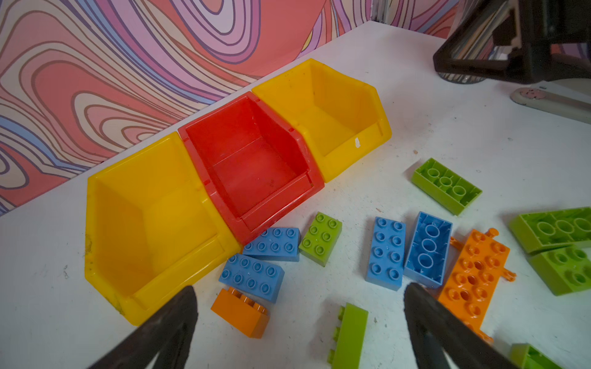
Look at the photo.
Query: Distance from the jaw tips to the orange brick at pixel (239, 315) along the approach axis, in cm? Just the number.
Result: 6
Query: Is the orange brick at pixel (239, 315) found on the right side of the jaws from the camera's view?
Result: no
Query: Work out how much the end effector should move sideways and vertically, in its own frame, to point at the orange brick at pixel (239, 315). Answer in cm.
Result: left 5; down 10
